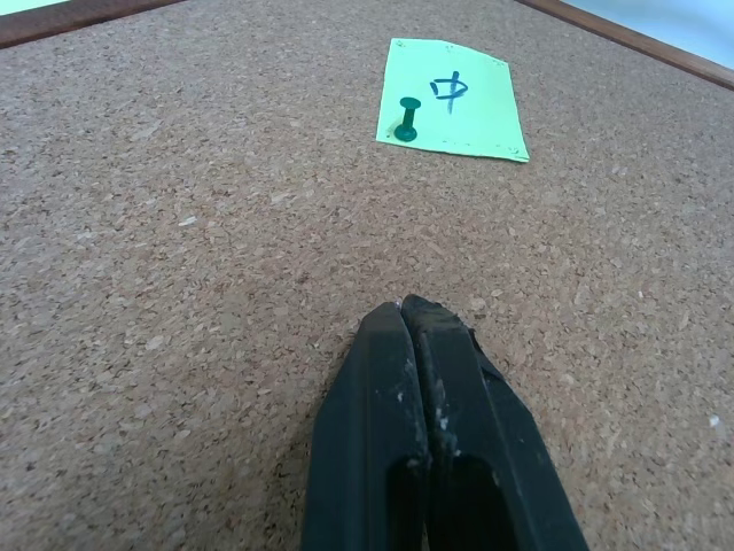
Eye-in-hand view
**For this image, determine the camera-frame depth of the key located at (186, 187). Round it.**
no key in view

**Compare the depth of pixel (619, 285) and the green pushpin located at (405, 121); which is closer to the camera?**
pixel (619, 285)

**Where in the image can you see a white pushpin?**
not in frame

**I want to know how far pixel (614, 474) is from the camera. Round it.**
9 centimetres

